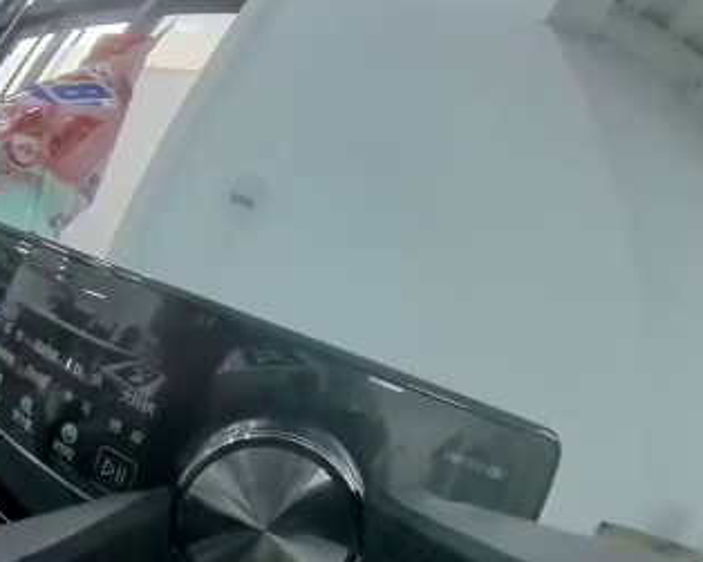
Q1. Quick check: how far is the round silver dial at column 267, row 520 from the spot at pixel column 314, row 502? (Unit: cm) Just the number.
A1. 1.5

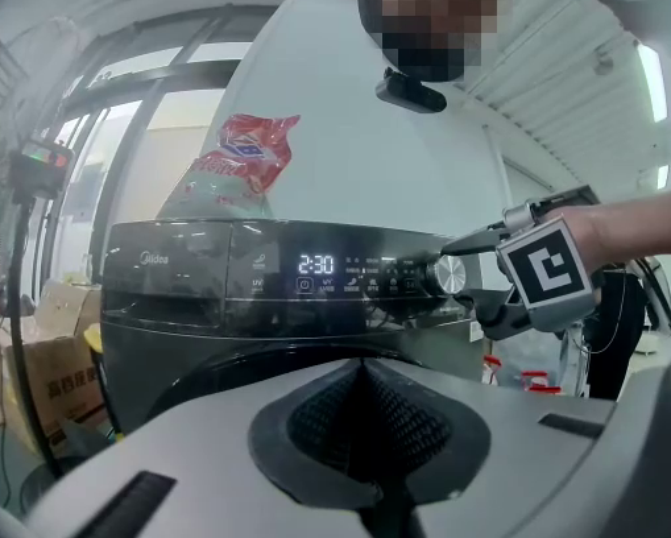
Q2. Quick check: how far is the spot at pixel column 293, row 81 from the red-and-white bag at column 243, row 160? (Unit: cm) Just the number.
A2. 150.6

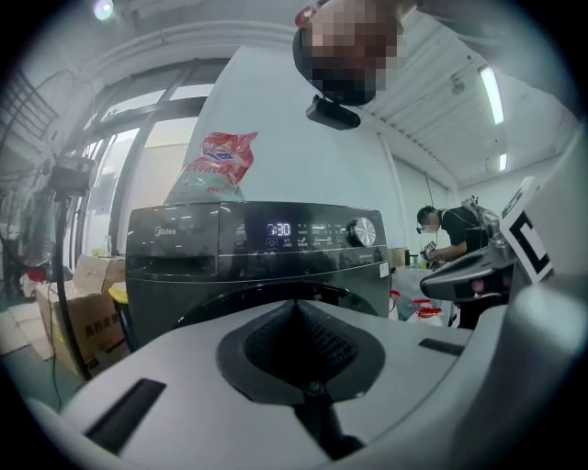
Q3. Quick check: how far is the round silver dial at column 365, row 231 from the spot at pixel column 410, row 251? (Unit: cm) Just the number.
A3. 176.9

